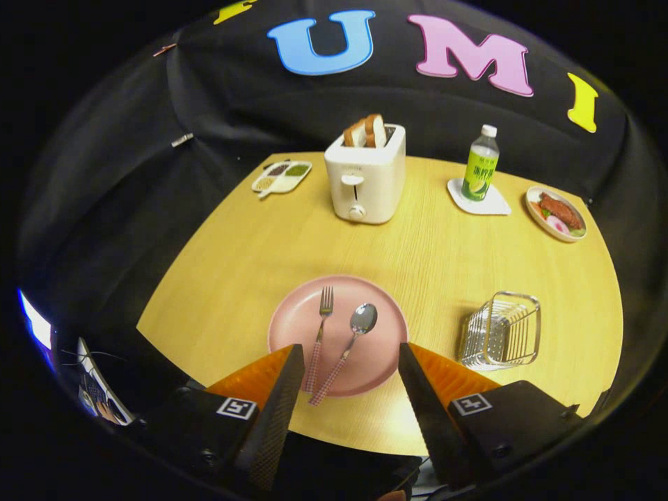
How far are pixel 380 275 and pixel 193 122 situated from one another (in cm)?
98.7

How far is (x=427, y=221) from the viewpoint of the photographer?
438 mm

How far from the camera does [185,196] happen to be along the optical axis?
2.737 ft

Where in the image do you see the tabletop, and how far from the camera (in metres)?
[235,264], 0.457 metres

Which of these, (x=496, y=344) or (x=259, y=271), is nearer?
(x=496, y=344)

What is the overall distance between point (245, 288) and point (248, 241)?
14.3 centimetres

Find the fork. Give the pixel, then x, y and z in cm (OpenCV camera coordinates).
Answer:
(321,326), at (-2.1, 12.9, 32.1)

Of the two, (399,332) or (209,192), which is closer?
(399,332)

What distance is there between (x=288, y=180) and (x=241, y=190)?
7.24 inches

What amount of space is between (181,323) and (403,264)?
18.29 inches

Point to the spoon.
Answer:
(350, 344)

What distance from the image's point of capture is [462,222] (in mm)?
419

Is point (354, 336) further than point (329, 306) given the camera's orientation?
No

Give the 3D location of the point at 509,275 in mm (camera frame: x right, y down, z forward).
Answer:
(309, 48, 314)

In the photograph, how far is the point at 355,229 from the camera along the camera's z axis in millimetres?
461

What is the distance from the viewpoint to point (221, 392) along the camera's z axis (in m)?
0.078

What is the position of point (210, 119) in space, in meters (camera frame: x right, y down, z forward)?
(-0.511, -0.609, 0.669)

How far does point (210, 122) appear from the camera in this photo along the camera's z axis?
680mm

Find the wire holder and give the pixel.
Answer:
(503, 329)

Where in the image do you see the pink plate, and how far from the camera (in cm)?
[291, 326], 33.1 cm

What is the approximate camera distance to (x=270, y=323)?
12.53 inches

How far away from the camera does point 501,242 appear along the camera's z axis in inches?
14.28
